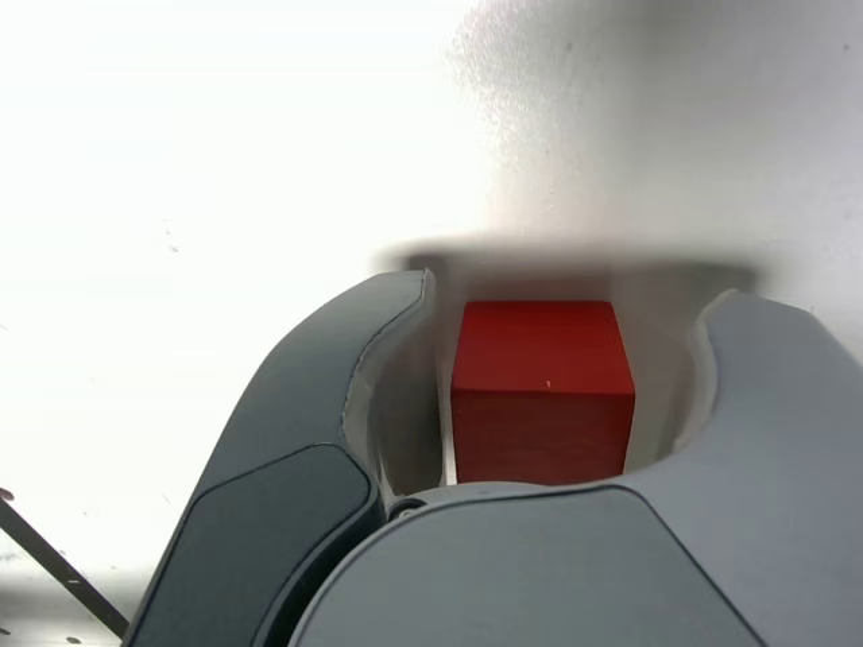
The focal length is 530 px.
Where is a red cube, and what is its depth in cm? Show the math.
Pixel: (544, 391)
Edges: (451, 393), (634, 393)
Apparent size = 634 - 451 = 183 px
True size ~ 3.9 cm
Depth = focal length * true size / apparent size = 530 * 3.9 / 183 = 11.3 cm
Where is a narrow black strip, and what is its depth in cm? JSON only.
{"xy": [100, 612], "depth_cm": 30.3}
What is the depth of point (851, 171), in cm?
11.7
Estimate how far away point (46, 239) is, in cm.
16.1
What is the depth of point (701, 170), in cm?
12.2
